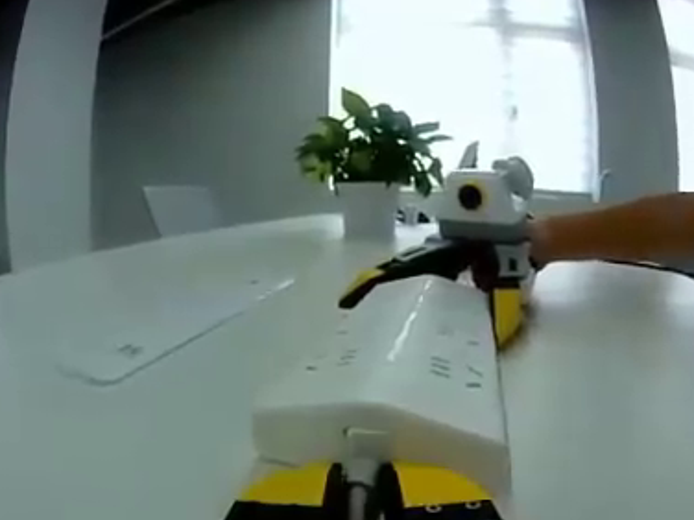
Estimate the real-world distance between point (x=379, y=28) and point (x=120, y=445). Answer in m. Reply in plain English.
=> As the crow flies, point (x=379, y=28) to point (x=120, y=445) is 2.826 metres.
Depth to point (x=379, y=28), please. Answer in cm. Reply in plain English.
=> Seen from the camera, point (x=379, y=28) lies at a depth of 237.8 centimetres.
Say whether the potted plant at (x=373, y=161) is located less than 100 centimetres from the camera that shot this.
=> Yep
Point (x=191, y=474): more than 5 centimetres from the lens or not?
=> Yep
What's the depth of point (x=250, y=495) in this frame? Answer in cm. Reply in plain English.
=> From the lens, point (x=250, y=495) is about 8.5 centimetres away.
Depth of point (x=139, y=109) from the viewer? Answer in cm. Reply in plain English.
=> Measured from the camera, point (x=139, y=109) is 285.4 centimetres away.
